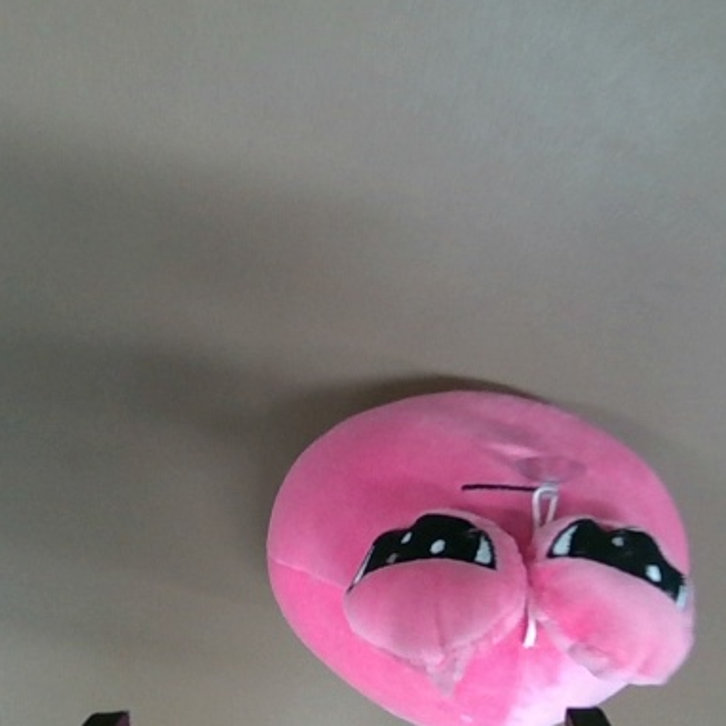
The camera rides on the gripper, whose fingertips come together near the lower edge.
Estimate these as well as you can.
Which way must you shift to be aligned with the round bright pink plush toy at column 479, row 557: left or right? Right.
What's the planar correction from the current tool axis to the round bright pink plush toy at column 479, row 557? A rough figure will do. Right by 4 centimeters, then up by 2 centimeters.
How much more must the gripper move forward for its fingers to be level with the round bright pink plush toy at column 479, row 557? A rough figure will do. About 6 centimeters.
